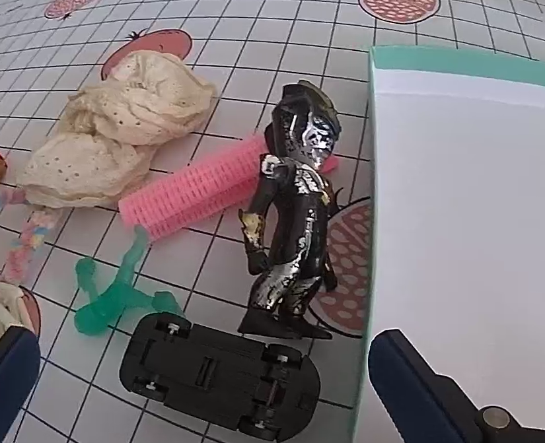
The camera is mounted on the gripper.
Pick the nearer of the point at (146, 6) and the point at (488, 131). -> point at (488, 131)
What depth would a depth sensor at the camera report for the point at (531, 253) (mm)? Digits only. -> 167
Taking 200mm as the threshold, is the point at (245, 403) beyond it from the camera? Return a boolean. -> False
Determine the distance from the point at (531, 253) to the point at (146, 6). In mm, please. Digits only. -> 346
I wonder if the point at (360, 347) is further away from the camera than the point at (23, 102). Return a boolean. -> False
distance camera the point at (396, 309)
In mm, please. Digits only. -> 165
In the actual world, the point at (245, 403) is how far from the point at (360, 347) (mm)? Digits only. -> 55
